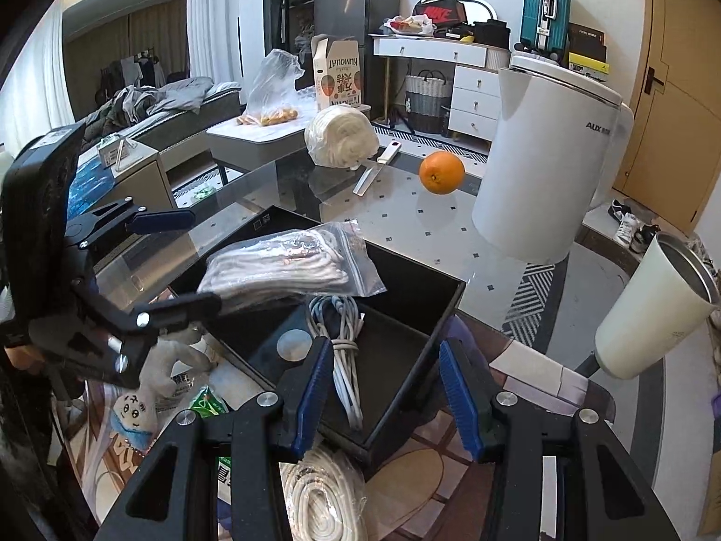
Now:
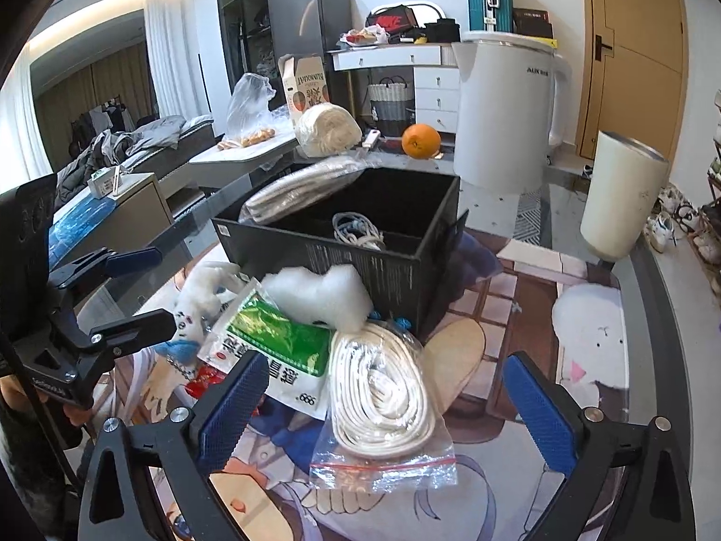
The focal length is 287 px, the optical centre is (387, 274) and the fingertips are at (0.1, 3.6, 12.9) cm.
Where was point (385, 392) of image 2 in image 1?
[321, 522]
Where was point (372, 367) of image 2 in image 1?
[314, 497]
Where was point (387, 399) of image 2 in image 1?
[322, 529]
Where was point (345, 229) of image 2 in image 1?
[319, 307]
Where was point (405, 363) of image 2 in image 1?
[345, 499]
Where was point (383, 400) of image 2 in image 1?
[319, 529]
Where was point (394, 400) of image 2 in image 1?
[328, 532]
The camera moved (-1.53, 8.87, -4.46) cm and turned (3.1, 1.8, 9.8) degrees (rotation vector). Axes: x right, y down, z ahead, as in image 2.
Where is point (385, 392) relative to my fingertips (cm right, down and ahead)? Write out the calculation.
Match in image 1: (321, 522)
Lens distortion: too large to triangulate
Depth by eye: about 15.1 cm
Right of the camera: about -0.1 cm
Down from the camera: about 6.5 cm
Offset = (right, down, depth) - fingertips = (-0.1, 6.5, 15.1) - (0.1, 3.6, 12.9) = (-0.2, 2.9, 2.2) cm
Between the fingers? no
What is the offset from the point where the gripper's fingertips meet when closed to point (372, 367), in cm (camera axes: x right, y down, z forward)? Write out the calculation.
Match in image 1: (314, 497)
Lens distortion: too large to triangulate
Depth by eye: about 16.3 cm
Right of the camera: about -0.8 cm
Down from the camera: about 5.5 cm
Offset = (right, down, depth) - fingertips = (-0.8, 5.5, 16.3) - (0.1, 3.6, 12.9) = (-0.9, 1.9, 3.4) cm
Between the fingers? no
